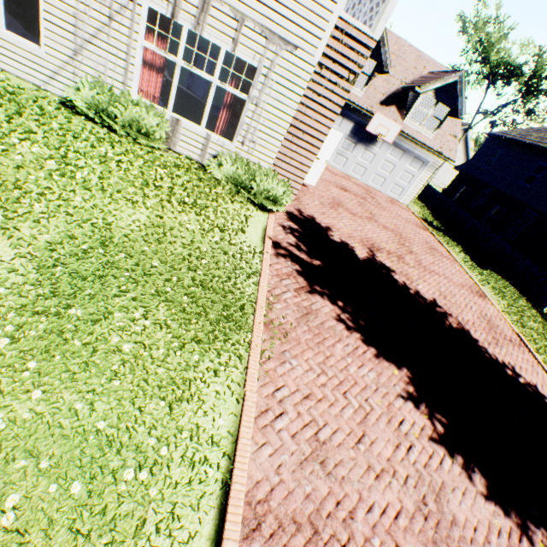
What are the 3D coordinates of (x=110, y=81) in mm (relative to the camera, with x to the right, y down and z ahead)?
(-4172, -4916, 7008)

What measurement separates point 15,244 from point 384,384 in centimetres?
687

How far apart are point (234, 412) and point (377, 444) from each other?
2.51 metres

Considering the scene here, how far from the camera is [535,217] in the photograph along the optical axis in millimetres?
18312

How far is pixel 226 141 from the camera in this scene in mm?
7711

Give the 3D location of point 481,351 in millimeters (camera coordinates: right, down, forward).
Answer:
(6123, 2301, 8047)

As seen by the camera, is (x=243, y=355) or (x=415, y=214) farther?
(x=415, y=214)

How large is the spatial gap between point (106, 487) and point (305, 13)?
9014 millimetres

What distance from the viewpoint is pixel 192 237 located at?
599 centimetres

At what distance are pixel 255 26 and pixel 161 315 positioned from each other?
6.74m

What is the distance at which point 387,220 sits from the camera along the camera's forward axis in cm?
1360

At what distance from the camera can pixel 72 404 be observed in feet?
10.4

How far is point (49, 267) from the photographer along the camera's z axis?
4227 millimetres

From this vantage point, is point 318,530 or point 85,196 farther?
point 85,196

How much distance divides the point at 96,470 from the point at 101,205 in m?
4.51

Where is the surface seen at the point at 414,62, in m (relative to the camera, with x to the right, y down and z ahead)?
(9.03, -13.46, 17.47)

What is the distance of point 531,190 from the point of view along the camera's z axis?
1931 cm

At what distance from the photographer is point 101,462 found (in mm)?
2936

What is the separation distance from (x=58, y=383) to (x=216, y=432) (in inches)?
79.6

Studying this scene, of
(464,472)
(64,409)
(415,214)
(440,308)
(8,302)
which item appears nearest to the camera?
(64,409)

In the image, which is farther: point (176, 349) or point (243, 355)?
point (243, 355)

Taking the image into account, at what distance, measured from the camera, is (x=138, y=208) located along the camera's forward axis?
5.77 m

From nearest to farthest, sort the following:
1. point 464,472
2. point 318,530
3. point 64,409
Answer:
point 64,409, point 318,530, point 464,472
